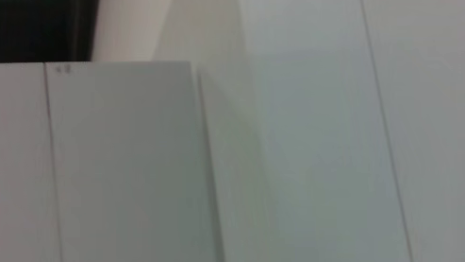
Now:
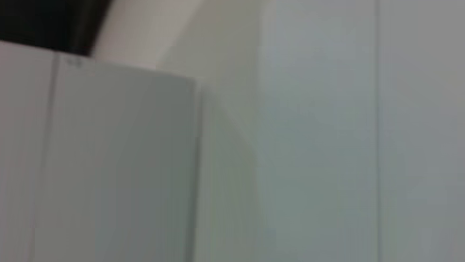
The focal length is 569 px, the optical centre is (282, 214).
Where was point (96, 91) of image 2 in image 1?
[91, 94]
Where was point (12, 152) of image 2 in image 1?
[21, 173]
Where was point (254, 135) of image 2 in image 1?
[254, 108]
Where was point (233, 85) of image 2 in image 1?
[224, 59]
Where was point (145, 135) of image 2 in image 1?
[150, 130]
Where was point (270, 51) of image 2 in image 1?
[253, 14]
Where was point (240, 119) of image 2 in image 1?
[238, 94]
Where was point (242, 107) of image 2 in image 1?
[237, 80]
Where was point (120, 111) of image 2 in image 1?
[119, 110]
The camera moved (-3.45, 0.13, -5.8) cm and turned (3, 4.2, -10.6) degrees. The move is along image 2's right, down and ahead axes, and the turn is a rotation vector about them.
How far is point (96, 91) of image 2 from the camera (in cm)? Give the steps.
Same point in image 1: (91, 94)
Lens distortion: small
With the camera's turn undone = (91, 94) rotated by (-3, -4.2, 10.6) degrees = (69, 85)
Parallax in x = 69 - 96 = -27 px
Pixels from centre = 69 - 282 = -213 px
Depth = (focal length × move right - pixels from centre × move ahead) / parallax = (569 × (-3.45) - (-213) × (-5.8)) / (-27) = (-1963.05 - 1235.4) / (-27) = -3198.45 / (-27) = 118.5 cm
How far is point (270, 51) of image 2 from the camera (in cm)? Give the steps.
Same point in image 1: (253, 14)
Lens distortion: small
With the camera's turn undone = (253, 14) rotated by (-3, -4.2, 10.6) degrees = (246, 40)
Parallax in x = 246 - 270 = -24 px
Pixels from centre = 246 - 282 = -36 px
Depth = (focal length × move right - pixels from centre × move ahead) / parallax = (569 × (-3.45) - (-36) × (-5.8)) / (-24) = (-1963.05 - 208.8) / (-24) = -2171.85 / (-24) = 90.5 cm
